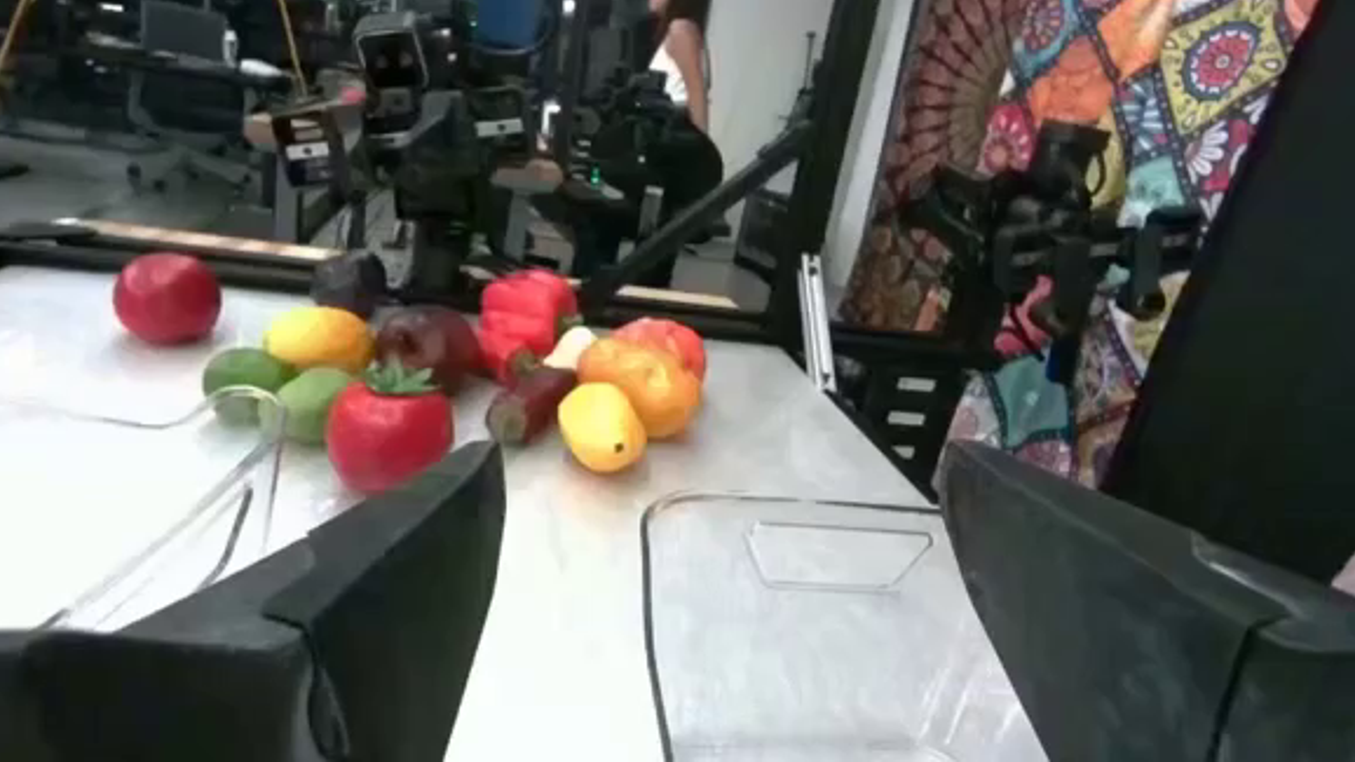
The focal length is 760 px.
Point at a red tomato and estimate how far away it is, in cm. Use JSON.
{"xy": [165, 296], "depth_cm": 54.0}
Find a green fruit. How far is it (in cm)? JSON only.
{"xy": [315, 388], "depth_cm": 45.8}
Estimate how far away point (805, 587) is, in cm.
42.0
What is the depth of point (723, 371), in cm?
72.2
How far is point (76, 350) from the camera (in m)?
0.53
